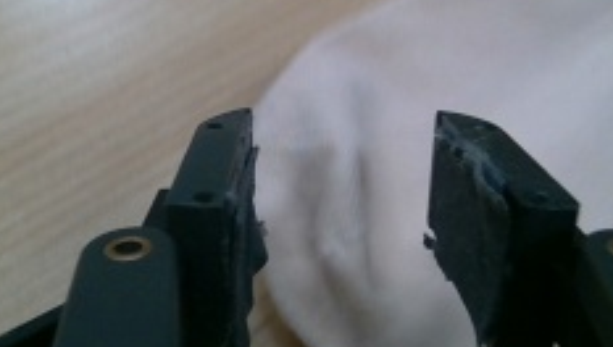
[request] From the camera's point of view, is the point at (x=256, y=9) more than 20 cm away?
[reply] nope
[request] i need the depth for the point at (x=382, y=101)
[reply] approx. 15.0 cm
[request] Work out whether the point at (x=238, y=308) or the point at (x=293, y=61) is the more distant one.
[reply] the point at (x=293, y=61)
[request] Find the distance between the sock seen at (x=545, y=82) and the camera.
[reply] approx. 15.7 cm
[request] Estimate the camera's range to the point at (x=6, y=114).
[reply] approx. 14.3 cm
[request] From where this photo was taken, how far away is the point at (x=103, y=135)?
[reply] approx. 14.2 cm
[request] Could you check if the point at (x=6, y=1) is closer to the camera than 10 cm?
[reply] nope
